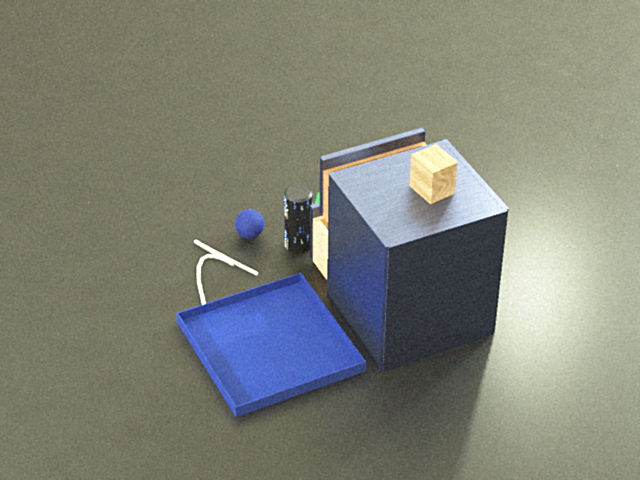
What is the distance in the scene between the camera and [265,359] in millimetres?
2786

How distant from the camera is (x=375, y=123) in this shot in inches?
131.09

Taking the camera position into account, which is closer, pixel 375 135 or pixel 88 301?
pixel 88 301

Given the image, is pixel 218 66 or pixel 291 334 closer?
pixel 291 334

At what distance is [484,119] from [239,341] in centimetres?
84.3

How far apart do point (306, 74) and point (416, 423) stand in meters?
1.059

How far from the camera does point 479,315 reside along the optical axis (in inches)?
109.90

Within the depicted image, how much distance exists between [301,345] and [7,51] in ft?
3.784

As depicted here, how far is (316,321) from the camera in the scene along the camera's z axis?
2861mm

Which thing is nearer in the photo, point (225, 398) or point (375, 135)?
point (225, 398)

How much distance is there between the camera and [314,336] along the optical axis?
2831 mm

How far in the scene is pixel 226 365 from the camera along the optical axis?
2774 mm

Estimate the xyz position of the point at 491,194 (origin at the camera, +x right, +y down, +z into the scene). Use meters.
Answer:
(0.293, -0.078, 2.686)

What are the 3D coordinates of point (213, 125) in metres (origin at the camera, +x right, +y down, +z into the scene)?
(-0.225, -0.242, 3.320)

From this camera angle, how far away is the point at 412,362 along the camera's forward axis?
9.144 ft

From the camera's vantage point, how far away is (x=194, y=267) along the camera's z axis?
297.6 centimetres

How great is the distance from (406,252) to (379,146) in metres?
0.285

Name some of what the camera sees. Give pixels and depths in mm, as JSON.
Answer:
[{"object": "tray", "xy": [270, 343], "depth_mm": 2817}, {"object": "block", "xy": [433, 174], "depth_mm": 2626}]
